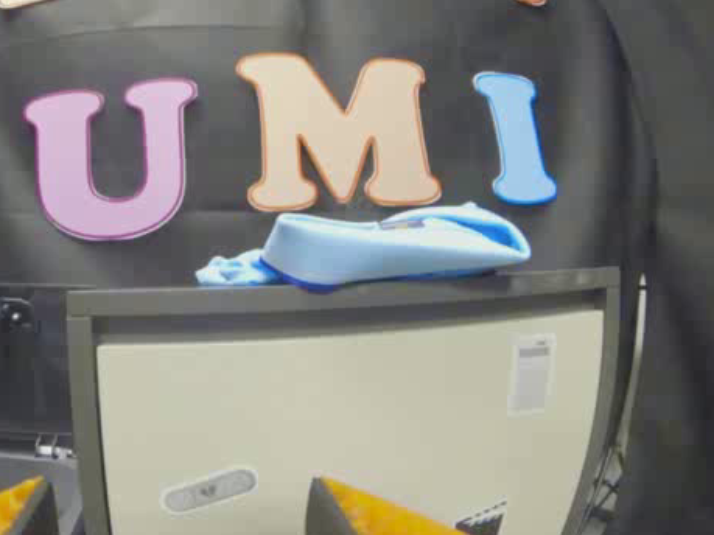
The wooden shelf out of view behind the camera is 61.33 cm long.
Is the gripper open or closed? The gripper is open.
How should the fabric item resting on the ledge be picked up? Pinch a raised fold of the fabric gently and lift it straight up so that it clears the ledge.
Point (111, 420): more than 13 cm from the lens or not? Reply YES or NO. YES
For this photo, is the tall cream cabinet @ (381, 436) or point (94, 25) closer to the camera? the tall cream cabinet @ (381, 436)
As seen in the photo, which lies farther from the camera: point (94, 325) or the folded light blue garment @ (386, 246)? the folded light blue garment @ (386, 246)
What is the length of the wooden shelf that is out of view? The wooden shelf is 61.33 cm long.
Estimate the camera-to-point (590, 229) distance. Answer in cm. 97.9 cm
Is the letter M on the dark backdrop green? No, the letter M is a peach-orange colour.
